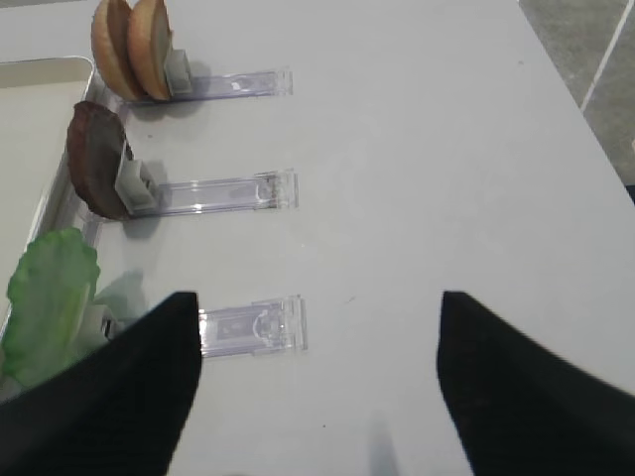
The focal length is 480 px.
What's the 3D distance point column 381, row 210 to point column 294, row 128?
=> 0.128 m
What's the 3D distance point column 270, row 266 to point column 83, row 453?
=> 0.310 m
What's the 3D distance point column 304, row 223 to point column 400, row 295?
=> 0.098 m
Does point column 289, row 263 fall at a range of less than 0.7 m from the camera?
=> yep
